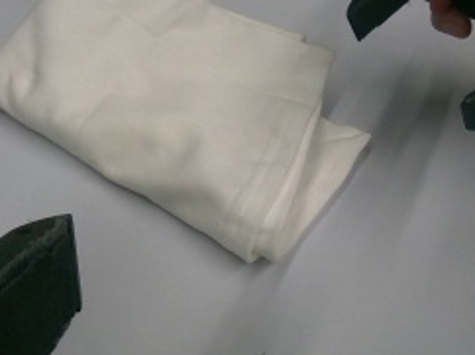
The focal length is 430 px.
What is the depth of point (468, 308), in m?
0.21
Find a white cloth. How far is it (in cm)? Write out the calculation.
Pixel: (169, 89)
Endpoints: (35, 6), (339, 186)
Size in the image = sqrt((339 - 35)**2 + (186 - 6)**2) = 353 px
Actual size ~ 20.0 cm
Distance = focal length * actual size / size in the image = 430 * 20.0 / 353 = 24.4 cm
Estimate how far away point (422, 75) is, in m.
0.34
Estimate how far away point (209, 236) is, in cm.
21.3
